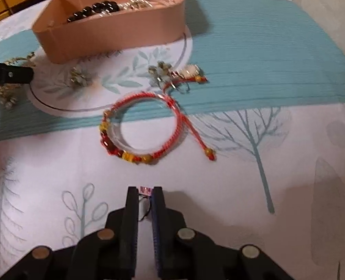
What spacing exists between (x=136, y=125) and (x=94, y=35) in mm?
110

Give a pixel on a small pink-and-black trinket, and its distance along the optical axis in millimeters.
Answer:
[144, 190], 137 millimeters

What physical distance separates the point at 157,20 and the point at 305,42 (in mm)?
196

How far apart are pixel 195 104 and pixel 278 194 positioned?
96 mm

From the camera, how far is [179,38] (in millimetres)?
213

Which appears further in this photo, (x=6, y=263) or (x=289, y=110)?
(x=289, y=110)

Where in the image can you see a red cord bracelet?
[143,131]

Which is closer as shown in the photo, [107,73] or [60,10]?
[107,73]

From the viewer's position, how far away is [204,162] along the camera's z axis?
0.15m

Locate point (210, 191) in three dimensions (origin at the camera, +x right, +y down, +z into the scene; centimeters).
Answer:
(2.6, 3.4, 13.8)

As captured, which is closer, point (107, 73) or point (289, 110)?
point (289, 110)

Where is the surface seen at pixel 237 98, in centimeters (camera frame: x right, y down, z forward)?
(5.7, -3.5, 17.4)

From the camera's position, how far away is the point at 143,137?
0.520 ft

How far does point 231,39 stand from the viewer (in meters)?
0.21

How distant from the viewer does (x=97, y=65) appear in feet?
0.66

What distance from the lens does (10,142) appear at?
15.9 cm

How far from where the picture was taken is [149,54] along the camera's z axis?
0.666 feet

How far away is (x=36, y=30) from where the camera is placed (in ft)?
0.58

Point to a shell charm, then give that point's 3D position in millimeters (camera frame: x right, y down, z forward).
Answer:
(189, 73), at (16, -59, 181)

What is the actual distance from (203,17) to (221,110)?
0.15 m
